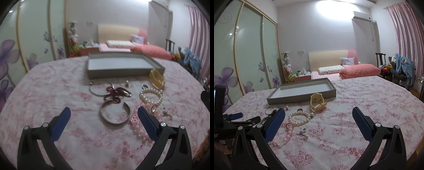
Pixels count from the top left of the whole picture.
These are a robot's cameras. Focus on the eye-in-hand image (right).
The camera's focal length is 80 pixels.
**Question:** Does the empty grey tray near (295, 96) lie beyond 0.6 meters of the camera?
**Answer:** No.

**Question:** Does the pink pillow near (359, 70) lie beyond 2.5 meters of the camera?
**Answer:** No.

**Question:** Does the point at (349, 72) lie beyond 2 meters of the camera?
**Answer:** No.

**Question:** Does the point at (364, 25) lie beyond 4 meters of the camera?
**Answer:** No.

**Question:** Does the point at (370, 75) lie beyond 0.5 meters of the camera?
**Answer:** Yes.

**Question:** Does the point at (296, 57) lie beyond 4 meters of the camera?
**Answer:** No.

